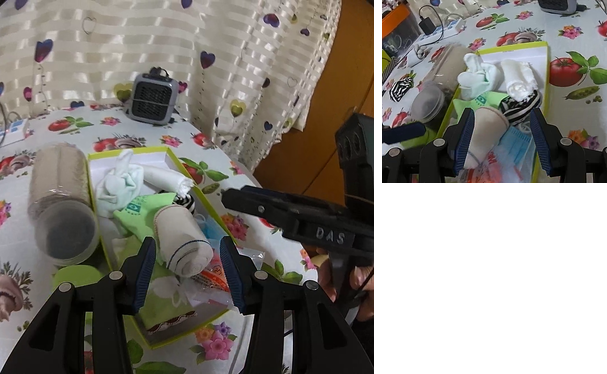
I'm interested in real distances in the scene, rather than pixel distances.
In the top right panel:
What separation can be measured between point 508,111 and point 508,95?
21 mm

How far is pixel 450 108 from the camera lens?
0.828 ft

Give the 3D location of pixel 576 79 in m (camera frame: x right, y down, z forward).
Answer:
(0.131, -0.017, 0.224)

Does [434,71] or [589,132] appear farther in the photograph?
[434,71]

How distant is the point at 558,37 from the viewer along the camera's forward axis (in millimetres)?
300

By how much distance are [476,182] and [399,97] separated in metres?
0.378

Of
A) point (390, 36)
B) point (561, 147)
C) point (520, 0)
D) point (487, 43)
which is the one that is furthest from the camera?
point (390, 36)

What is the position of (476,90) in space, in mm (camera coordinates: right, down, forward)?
(-30, -2, 255)

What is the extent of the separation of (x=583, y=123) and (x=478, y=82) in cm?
17.2

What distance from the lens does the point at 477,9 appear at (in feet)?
1.855

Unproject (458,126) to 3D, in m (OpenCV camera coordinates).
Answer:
(-0.023, 0.023, 0.098)

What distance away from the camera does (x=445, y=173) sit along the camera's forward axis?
2.80 inches

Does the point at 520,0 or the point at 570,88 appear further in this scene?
the point at 520,0

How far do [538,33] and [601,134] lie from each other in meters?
0.262

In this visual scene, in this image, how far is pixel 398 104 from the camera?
1.305 ft

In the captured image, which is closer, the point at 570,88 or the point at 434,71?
the point at 570,88

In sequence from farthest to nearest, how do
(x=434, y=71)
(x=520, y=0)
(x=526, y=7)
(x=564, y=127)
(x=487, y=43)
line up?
(x=520, y=0) > (x=526, y=7) > (x=487, y=43) > (x=434, y=71) > (x=564, y=127)

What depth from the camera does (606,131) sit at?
15.9cm

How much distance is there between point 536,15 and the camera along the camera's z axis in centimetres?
39.5

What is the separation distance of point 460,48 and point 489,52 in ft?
0.199

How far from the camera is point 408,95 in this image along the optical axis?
400mm

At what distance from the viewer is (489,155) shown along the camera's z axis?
163mm

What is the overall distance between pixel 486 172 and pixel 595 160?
116mm
